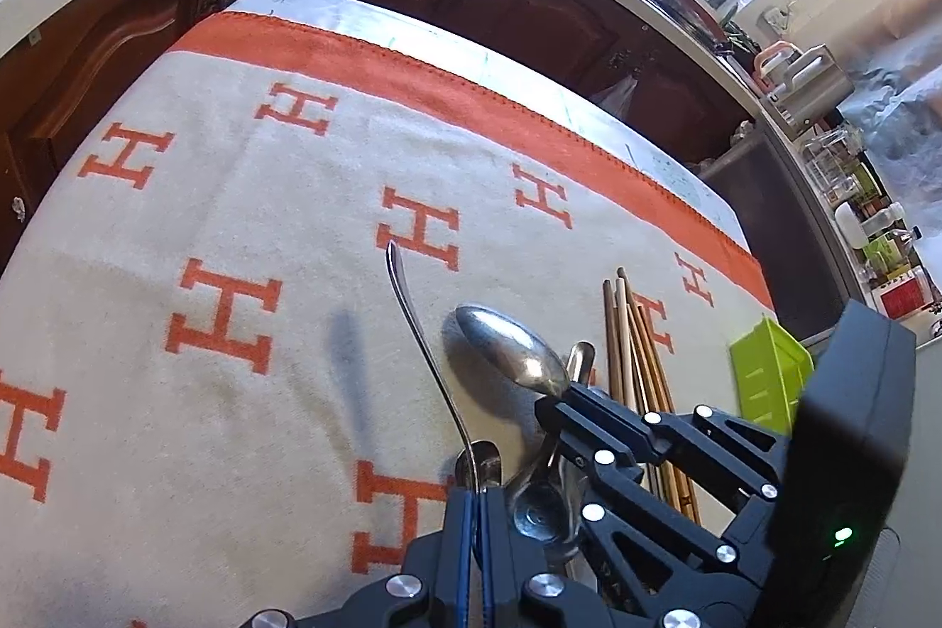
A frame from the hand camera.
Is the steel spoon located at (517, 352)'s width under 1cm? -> No
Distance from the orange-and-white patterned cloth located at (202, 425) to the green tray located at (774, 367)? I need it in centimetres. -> 38.5
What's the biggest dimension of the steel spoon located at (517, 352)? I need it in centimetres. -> 6.2
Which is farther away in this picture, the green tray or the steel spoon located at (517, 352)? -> green tray
